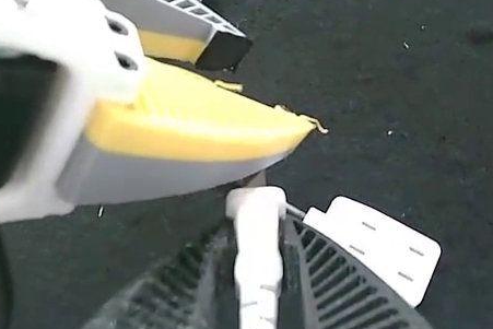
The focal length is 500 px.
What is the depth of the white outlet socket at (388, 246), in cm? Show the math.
Physical size ≈ 5.0 cm
Endpoints: (331, 202), (430, 279)
Size in the image = √((430 − 331)² + (279 − 202)²) = 125 px
Distance from the camera = focal length × physical size / size in the image = 500 × 5.0 / 125 = 20.0 cm
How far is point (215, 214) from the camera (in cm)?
21.8
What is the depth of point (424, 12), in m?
0.304
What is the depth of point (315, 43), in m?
0.277
